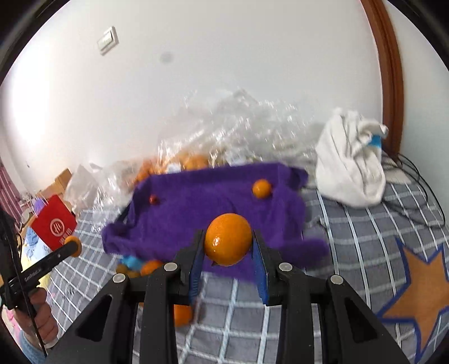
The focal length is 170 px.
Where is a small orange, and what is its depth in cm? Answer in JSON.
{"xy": [261, 187], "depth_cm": 28.8}
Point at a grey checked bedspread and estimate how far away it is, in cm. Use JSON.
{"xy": [233, 329], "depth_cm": 14.9}
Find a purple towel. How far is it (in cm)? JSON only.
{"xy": [194, 197], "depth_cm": 35.5}
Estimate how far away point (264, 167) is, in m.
0.325
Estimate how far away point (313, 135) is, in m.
0.355
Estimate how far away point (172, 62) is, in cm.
36.0
